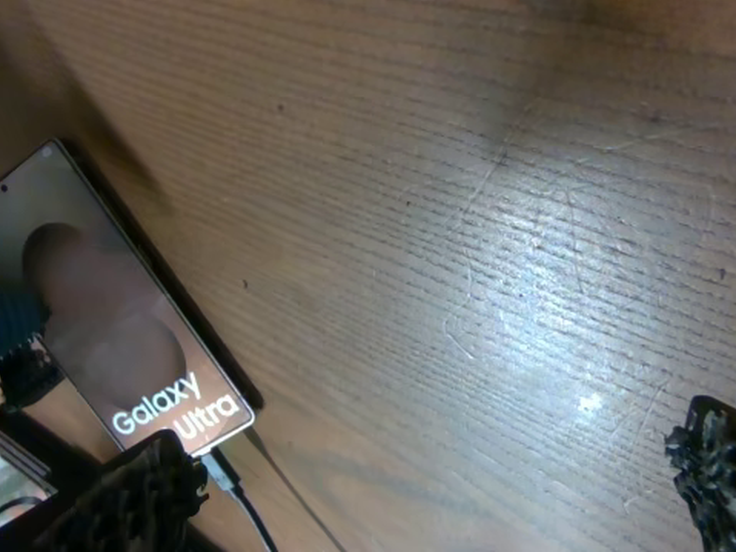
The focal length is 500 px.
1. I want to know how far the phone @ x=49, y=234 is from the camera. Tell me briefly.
I'd estimate 9.3 inches.
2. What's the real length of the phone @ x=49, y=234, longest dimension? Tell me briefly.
I'd put the phone @ x=49, y=234 at 6.4 inches.
